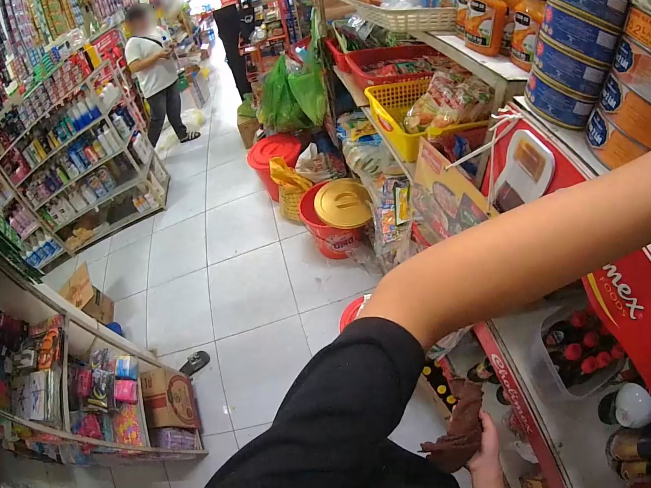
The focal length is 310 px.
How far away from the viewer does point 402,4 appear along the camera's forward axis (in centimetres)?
37.9

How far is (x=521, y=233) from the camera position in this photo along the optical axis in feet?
0.414

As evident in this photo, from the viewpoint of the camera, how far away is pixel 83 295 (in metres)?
1.354

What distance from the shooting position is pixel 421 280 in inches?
6.96

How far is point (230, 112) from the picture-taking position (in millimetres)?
3007

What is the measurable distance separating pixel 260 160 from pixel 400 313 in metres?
1.718

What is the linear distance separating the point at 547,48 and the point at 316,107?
1.284m

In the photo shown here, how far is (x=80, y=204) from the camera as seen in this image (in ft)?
6.235

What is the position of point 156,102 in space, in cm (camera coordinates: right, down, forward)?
(-157.4, -124.8, 228.1)

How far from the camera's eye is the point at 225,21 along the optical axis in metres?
2.010

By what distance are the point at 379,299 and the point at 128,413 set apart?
4.178 ft

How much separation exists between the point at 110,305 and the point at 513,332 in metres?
2.252

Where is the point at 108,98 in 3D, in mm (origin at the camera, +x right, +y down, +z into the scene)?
(-1517, -951, 1536)

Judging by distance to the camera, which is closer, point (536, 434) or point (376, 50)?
point (536, 434)

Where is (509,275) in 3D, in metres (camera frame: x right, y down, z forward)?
(0.090, 0.016, 0.132)

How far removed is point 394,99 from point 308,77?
0.541m

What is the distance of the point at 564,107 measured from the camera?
8.45 inches

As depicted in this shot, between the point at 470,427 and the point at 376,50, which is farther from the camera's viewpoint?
the point at 376,50

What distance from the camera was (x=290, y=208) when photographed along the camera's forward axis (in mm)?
1803

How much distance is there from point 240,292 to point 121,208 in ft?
4.531
